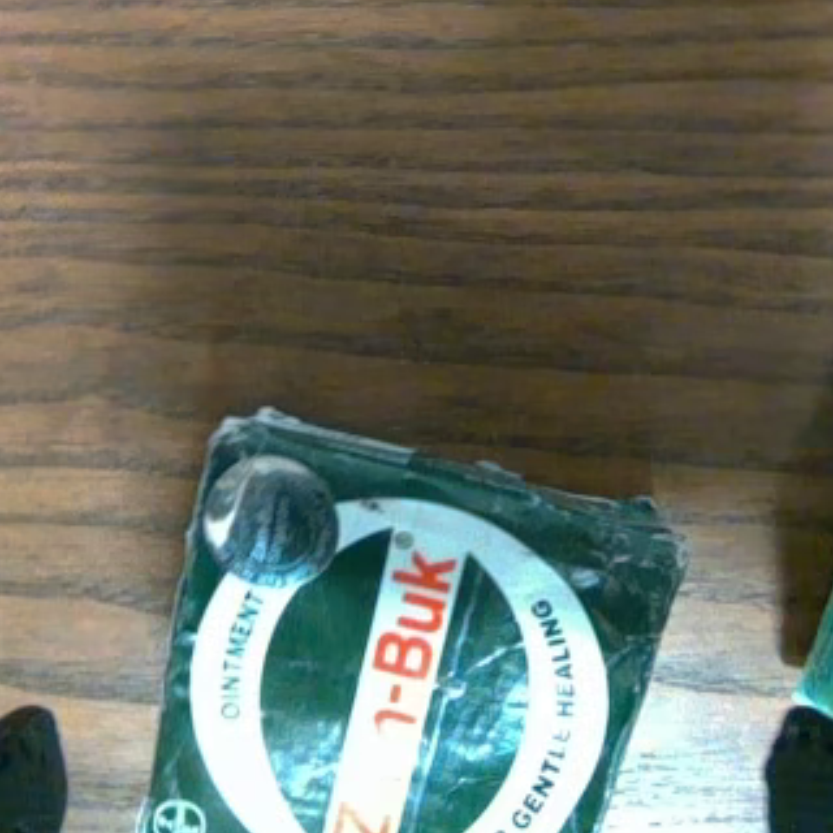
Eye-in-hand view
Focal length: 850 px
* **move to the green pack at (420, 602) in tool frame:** 0.003 metres to the right; 0.008 metres up; 0.018 metres forward
